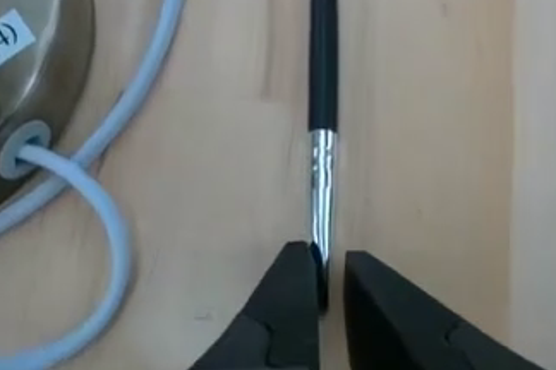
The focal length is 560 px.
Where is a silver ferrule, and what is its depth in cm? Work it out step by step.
Location: (321, 189)
Opposite edges: (323, 131), (323, 268)
Apparent size = 268 - 131 = 137 px
Real size ≈ 2.3 cm
Distance = focal length × real size / apparent size = 560 × 2.3 / 137 = 9.4 cm
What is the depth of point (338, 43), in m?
0.10
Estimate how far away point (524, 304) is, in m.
0.09
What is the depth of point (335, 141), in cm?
9.5
